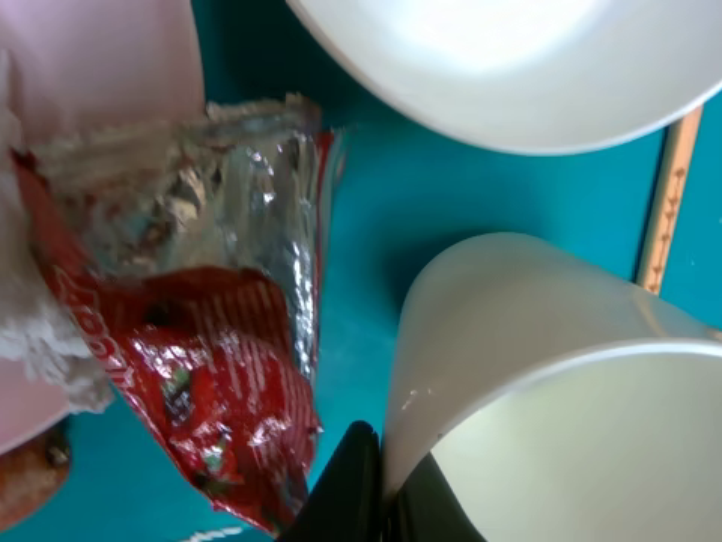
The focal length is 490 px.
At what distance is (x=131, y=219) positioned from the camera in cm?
9.4

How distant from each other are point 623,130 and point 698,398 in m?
0.068

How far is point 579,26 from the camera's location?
0.127 meters

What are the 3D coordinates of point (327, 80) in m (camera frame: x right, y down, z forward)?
(-0.009, -0.049, 0.125)

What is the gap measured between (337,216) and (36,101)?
7.3 cm

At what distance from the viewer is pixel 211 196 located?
0.100 meters

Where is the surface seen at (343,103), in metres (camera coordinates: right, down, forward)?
(-0.004, -0.044, 0.128)

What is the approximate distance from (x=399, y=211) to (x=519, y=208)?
3.9 cm

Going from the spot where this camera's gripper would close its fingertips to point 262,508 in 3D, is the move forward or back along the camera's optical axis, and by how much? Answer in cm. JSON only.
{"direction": "forward", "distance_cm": 3.6}

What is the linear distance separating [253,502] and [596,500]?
0.091m

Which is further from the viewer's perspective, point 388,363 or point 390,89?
point 388,363

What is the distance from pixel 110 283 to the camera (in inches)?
3.59

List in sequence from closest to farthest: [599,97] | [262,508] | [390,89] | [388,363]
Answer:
[390,89] → [599,97] → [262,508] → [388,363]

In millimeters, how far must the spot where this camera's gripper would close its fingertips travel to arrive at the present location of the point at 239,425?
37

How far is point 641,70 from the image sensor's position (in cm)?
10.7

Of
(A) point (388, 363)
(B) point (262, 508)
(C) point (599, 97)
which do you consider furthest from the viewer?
(A) point (388, 363)

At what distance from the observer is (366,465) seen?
74 millimetres

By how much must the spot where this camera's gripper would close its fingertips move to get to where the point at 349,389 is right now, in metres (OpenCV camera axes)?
(-0.007, 0.006, 0.069)

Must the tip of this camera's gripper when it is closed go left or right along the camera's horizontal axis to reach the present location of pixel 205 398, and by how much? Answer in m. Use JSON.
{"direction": "left", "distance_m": 0.037}

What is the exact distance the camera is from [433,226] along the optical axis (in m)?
0.147

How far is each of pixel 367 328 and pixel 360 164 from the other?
0.172 ft

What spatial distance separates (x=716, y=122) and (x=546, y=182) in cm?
6.1

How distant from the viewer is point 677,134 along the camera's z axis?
0.486 ft

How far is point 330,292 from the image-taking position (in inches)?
5.86

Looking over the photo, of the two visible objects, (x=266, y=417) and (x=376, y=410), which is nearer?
(x=266, y=417)

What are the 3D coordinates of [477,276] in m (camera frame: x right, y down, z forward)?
(0.029, 0.001, 0.119)
